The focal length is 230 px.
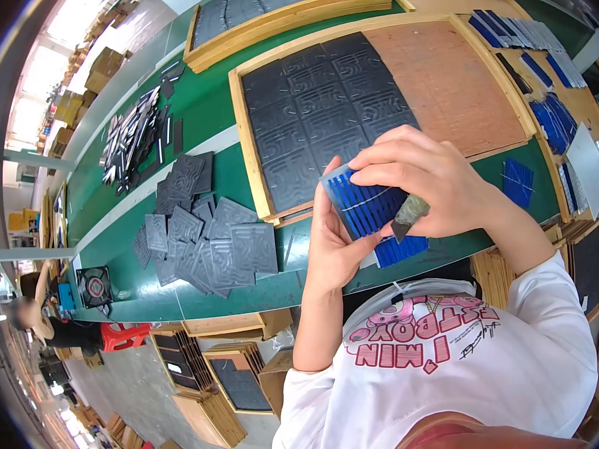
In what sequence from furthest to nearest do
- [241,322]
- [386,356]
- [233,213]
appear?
[241,322], [233,213], [386,356]

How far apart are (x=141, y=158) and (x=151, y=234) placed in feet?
0.665

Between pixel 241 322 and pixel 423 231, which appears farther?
pixel 241 322

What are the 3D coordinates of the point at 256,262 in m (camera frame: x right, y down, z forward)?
(-0.069, 0.060, 0.359)

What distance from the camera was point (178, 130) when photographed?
446mm

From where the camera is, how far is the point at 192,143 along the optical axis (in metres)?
0.421

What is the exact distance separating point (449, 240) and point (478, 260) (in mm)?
717

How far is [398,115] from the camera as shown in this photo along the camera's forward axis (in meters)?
0.281

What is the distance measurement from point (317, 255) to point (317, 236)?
22mm

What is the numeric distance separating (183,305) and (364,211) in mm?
413

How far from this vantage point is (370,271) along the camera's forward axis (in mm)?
320

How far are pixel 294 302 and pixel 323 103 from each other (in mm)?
316

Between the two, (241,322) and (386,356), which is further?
(241,322)

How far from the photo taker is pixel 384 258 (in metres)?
0.294

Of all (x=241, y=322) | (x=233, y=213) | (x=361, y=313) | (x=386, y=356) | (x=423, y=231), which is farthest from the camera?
(x=241, y=322)

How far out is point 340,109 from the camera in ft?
1.007

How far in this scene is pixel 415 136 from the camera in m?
0.170

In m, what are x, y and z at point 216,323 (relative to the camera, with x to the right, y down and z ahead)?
(-0.382, 0.444, 0.929)

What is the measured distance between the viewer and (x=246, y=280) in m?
0.372

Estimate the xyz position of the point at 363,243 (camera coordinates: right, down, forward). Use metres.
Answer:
(0.068, 0.020, 0.237)

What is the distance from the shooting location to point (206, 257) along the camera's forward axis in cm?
38.4

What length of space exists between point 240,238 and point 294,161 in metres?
0.146
